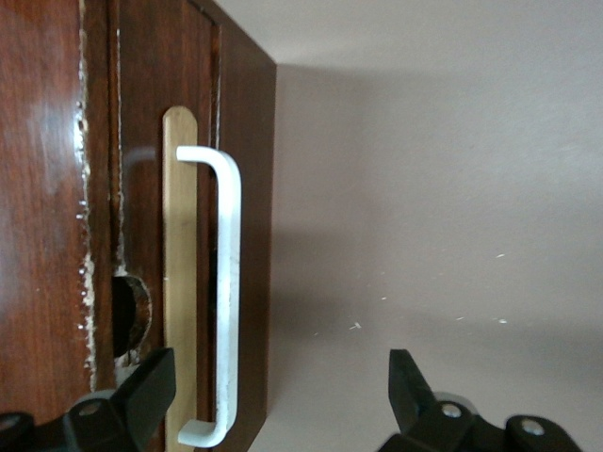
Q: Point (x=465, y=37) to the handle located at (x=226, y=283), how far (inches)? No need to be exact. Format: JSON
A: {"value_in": 10}
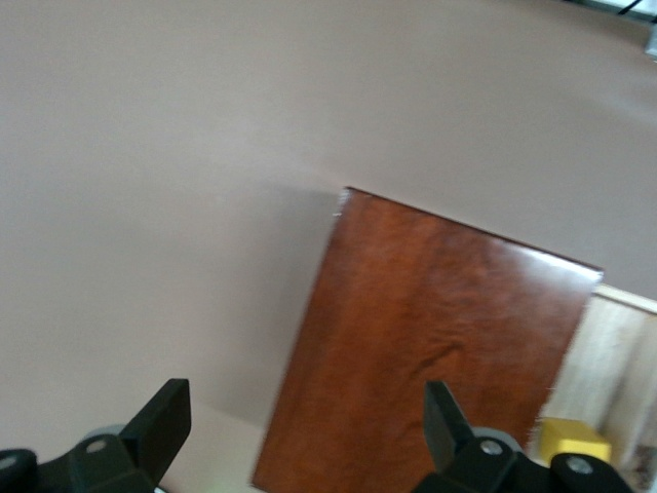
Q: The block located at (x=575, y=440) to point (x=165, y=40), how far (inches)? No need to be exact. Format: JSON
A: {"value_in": 31}
